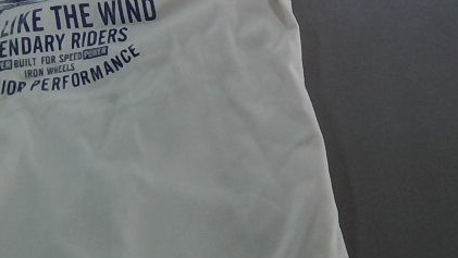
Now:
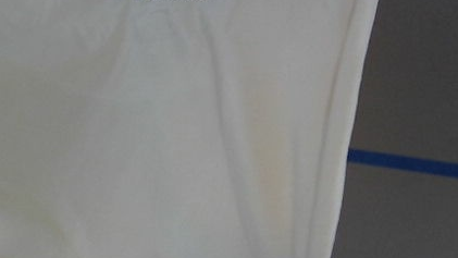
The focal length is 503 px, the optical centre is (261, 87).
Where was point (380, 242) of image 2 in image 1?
out of view
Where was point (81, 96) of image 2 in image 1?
out of view
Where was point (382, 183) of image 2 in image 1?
out of view
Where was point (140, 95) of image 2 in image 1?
out of view
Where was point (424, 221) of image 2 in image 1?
out of view
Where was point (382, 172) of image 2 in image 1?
out of view
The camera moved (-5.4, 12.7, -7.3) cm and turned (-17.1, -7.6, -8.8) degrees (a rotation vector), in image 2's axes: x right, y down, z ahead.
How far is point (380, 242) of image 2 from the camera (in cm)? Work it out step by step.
Same point in image 1: out of view, so can't triangulate
Estimated depth ≈ 36.0 cm
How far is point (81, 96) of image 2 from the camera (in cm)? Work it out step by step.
Same point in image 1: out of view, so can't triangulate
Estimated depth ≈ 38.4 cm
